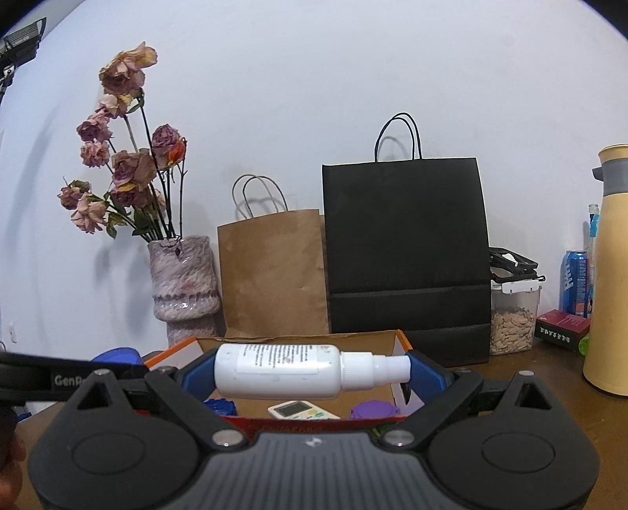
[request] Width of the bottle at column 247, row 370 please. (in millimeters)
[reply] 24 mm wide.
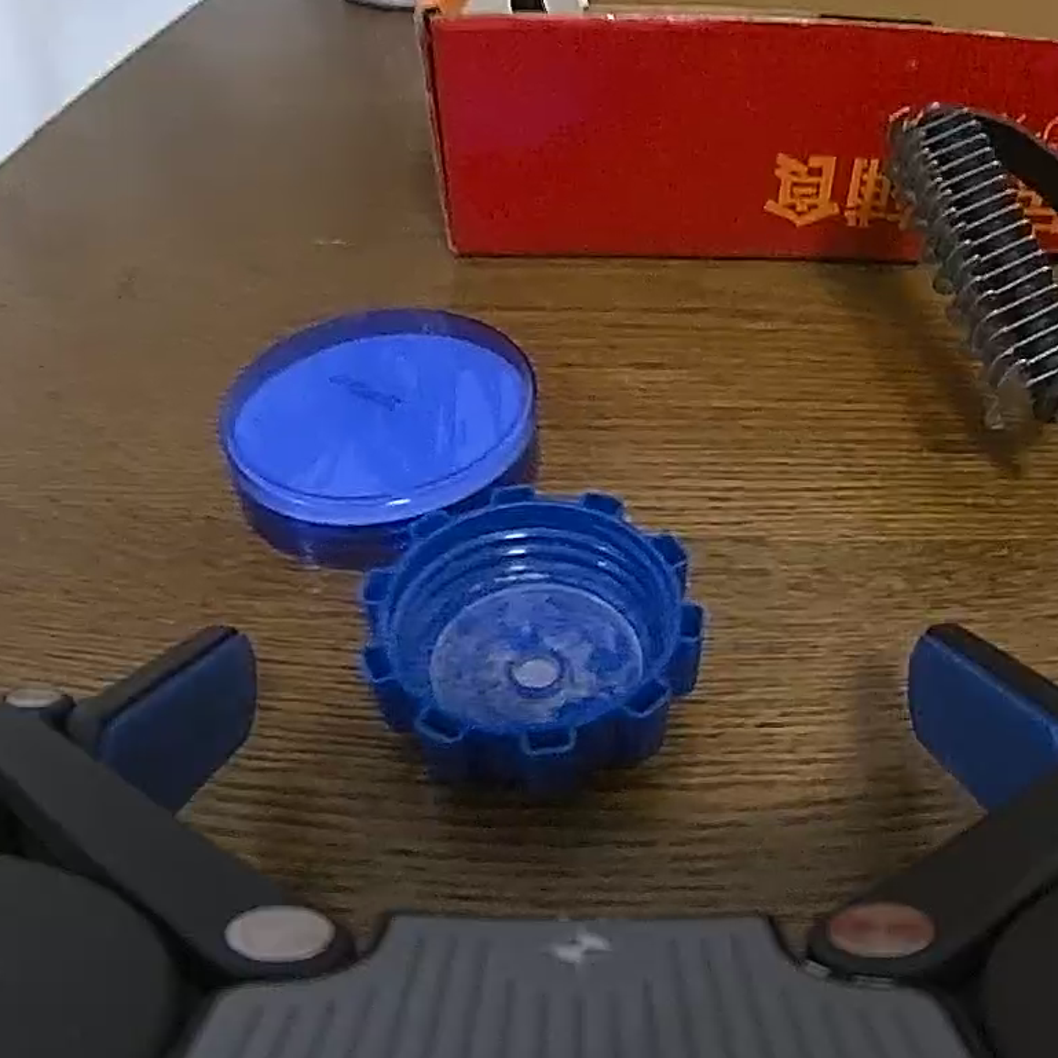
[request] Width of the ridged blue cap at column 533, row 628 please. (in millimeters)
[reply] 51 mm wide.
